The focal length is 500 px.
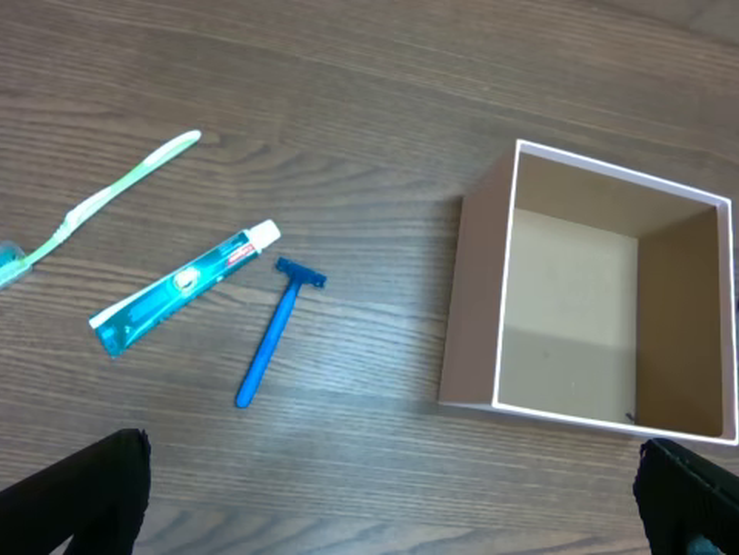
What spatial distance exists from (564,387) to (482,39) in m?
0.343

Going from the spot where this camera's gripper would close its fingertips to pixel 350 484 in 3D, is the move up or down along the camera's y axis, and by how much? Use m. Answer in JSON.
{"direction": "down", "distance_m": 0.120}

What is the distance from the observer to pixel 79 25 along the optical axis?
1.365ft

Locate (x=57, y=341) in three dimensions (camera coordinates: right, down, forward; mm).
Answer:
(-217, 45, 358)

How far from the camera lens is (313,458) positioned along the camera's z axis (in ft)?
1.219

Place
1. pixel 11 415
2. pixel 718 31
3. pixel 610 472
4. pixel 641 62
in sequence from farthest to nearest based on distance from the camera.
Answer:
1. pixel 718 31
2. pixel 641 62
3. pixel 610 472
4. pixel 11 415

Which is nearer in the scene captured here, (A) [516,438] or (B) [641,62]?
(A) [516,438]

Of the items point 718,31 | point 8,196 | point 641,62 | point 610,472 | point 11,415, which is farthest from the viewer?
point 718,31

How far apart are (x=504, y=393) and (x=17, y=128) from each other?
1.413 ft

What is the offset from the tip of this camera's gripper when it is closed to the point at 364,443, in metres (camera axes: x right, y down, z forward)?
(-0.008, 0.092, 0.286)

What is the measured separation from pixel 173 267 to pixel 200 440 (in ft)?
0.421

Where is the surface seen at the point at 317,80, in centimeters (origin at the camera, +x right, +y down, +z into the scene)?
(-4.5, -17.4, 44.6)

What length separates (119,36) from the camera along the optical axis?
42.0 cm

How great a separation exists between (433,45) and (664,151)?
0.263 metres

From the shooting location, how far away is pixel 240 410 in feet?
1.214

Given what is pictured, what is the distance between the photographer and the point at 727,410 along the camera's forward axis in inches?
13.26

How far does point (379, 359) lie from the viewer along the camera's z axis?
1.304 feet

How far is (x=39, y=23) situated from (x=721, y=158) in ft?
2.151

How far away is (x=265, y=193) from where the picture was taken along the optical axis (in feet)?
1.351

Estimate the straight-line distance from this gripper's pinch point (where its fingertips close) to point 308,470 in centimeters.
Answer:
29.9

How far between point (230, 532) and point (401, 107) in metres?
0.370

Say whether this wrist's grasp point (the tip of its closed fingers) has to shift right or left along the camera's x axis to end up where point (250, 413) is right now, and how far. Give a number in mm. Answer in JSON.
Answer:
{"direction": "left", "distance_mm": 91}

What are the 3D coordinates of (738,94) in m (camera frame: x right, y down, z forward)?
(0.420, -0.208, 0.542)

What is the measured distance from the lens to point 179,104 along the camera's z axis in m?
0.416

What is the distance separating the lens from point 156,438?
35.6 cm

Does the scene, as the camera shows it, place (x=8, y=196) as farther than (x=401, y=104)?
No

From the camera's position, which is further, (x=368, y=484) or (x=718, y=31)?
(x=718, y=31)
